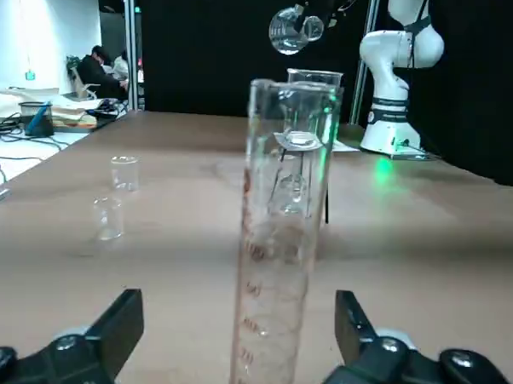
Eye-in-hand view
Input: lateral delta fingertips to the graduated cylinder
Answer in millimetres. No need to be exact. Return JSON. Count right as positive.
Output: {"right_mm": 17}
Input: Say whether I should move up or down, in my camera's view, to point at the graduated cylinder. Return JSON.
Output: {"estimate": "up"}
